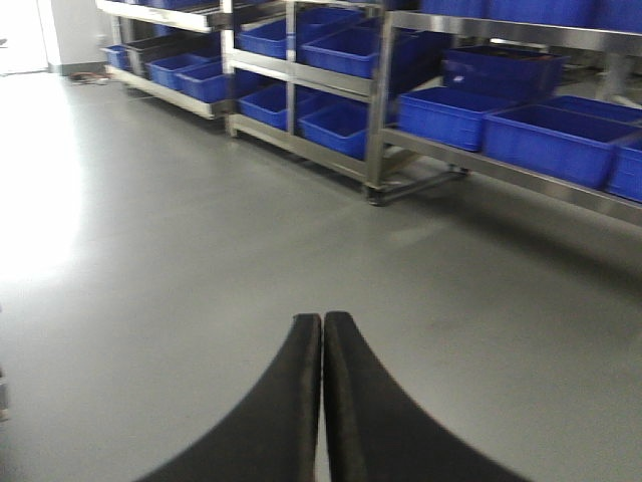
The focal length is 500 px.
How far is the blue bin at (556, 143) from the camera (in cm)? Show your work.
Real size ≈ 47.7 cm
Edge pixels: (484, 127), (614, 157)
Size in the image = √((614 − 484)² + (157 − 127)²) = 133 px
Depth = focal length × real size ÷ size in the image = 500 × 47.7 ÷ 133 = 179.3 cm
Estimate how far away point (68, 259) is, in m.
1.919
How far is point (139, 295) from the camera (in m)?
1.719
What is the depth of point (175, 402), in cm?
130.0
